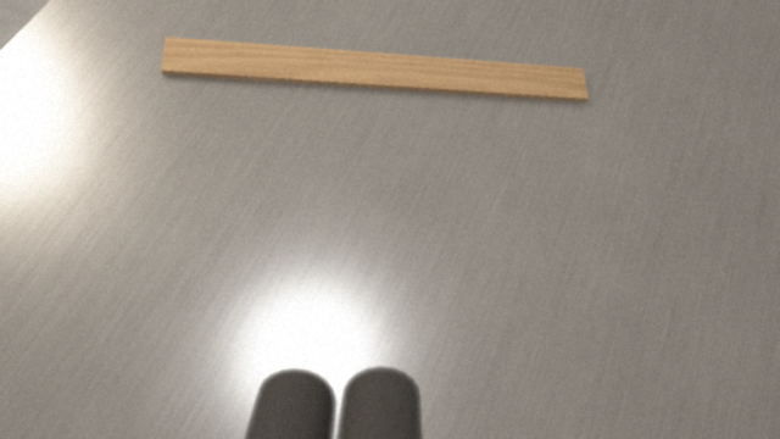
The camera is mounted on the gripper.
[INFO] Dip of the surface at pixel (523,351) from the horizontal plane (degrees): 0 deg
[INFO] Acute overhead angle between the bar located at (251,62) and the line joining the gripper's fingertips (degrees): 2 deg
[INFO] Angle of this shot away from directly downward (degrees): 24 deg
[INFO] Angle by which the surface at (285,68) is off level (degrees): 0 deg
